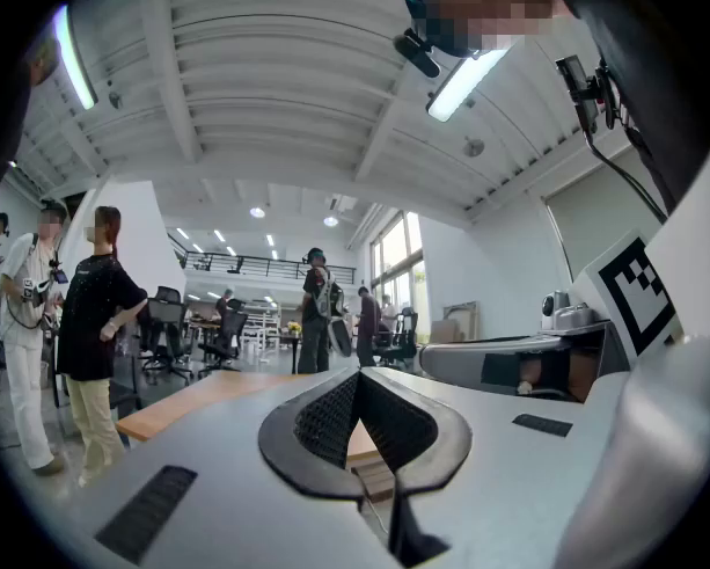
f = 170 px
Input: Estimate the distance from the camera to point (305, 347).
Output: Estimated at 1.77 m.
Input: What's the depth of point (232, 364) in this frame?
Output: 2.84 m, roughly.
Input: hey which is further back, point (364, 329) or point (335, 185)
Output: That would be point (364, 329).
Input: Are the camera and point (506, 294) separated by more than 1 m? (Y/N)
Output: Y.
Input: Camera-to-point (319, 318) range?
Output: It's 1.85 m away.
Input: distance from camera to point (475, 159)?
Output: Depth: 1.51 m.
